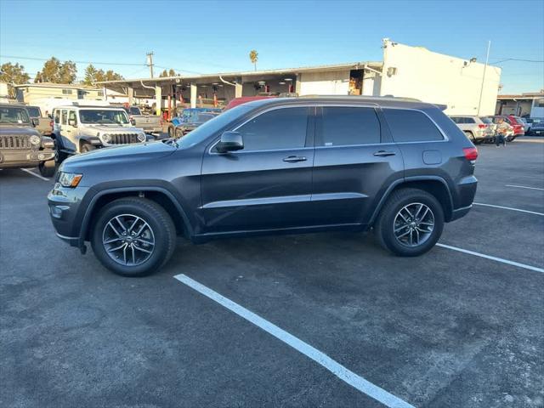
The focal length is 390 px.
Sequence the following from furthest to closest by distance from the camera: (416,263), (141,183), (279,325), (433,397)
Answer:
(416,263), (141,183), (279,325), (433,397)

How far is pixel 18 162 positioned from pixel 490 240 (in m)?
9.95

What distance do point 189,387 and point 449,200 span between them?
149 inches

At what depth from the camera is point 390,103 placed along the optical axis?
4730mm

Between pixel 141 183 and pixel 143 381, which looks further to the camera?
pixel 141 183

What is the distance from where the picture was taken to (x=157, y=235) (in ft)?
13.5

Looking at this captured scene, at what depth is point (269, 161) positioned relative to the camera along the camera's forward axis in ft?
13.6

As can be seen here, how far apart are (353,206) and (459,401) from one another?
2.38 metres

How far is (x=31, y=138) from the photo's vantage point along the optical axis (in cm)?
939

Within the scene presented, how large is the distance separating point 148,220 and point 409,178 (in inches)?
119

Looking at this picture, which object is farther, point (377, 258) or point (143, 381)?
point (377, 258)

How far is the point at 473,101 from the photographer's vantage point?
35.4m

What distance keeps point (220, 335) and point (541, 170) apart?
14533mm

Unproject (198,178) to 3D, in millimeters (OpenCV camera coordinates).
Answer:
(-763, -260, 4047)

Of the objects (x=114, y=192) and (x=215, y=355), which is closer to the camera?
(x=215, y=355)

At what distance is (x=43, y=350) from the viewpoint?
2912 mm

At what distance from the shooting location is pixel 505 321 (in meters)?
3.42

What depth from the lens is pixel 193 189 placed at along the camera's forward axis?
160 inches

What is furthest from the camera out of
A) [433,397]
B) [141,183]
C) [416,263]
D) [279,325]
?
[416,263]

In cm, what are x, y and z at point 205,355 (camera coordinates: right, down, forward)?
(-49, 112, 288)

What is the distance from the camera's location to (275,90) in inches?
1597

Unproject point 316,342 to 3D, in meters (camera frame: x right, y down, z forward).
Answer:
(0.35, 1.09, 3.05)

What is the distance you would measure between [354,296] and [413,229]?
149 centimetres
